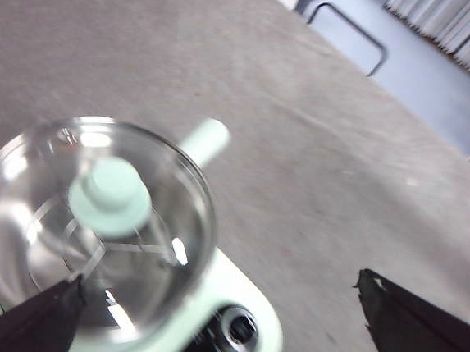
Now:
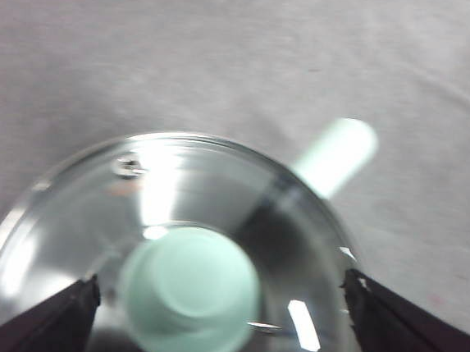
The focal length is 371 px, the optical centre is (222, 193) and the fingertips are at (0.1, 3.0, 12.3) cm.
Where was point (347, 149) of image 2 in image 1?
[211, 137]
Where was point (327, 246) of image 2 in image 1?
[196, 189]
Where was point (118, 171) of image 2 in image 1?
[62, 138]
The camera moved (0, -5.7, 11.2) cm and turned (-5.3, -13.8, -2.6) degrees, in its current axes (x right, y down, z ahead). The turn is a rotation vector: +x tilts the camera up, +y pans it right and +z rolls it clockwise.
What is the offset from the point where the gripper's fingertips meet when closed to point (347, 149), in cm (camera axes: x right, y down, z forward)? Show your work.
Match in image 1: (211, 137)
Lens distortion: small
Corrected for the turn = (211, 137) rotated by (5.3, 13.8, 2.6) degrees = (306, 101)
Disparity in y = 101 − 149 = -48 px
Pixels from centre = 101 − 193 = -92 px
Depth = (focal length × move down − pixels from centre × move ahead) / disparity = (371 × (-5.7) − (-92) × 11.2) / (-48) = (-2114.7 − (-1030.4)) / (-48) = -1084.3 / (-48) = 22.6 cm
Right of the camera = (x − centre x) × depth / focal length = (347 − 222) × 22.6 / 371 = 7.6 cm
Down from the camera = (y − centre y) × depth / focal length = (149 − 193) × 22.6 / 371 = -2.7 cm
Offset = (right, down, depth) − fingertips = (7.6, -2.7, 22.6) − (0.1, 3.0, 12.3) = (7.5, -5.7, 10.3) cm
Between the fingers? no
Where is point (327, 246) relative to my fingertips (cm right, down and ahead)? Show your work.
Match in image 1: (196, 189)
Lens distortion: small
Corrected for the turn = (196, 189) rotated by (5.3, 13.8, 2.6) degrees = (287, 155)
Disparity in y = 155 − 246 = -91 px
Pixels from centre = 155 − 193 = -38 px
Depth = (focal length × move down − pixels from centre × move ahead) / disparity = (371 × (-5.7) − (-38) × 11.2) / (-91) = (-2114.7 − (-425.6)) / (-91) = -1689.1 / (-91) = 18.6 cm
Right of the camera = (x − centre x) × depth / focal length = (327 − 222) × 18.6 / 371 = 5.3 cm
Down from the camera = (y − centre y) × depth / focal length = (246 − 193) × 18.6 / 371 = 2.7 cm
Offset = (right, down, depth) − fingertips = (5.3, 2.7, 18.6) − (0.1, 3.0, 12.3) = (5.2, -0.3, 6.3) cm
Between the fingers? no
